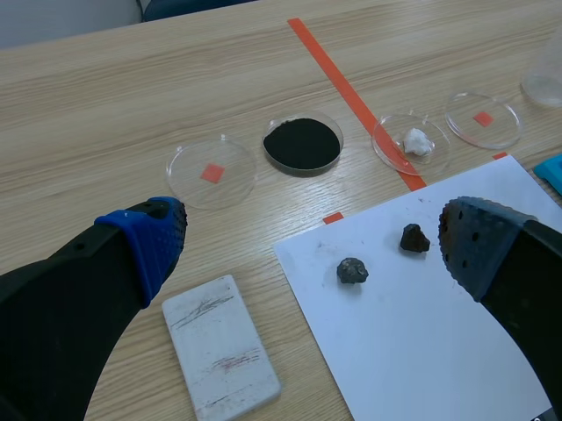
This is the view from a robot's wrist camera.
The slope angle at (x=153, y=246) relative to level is 76°.
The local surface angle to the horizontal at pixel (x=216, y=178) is 0°.
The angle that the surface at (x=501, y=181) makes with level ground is 0°.
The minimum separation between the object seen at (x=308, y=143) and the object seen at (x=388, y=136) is 3 centimetres.
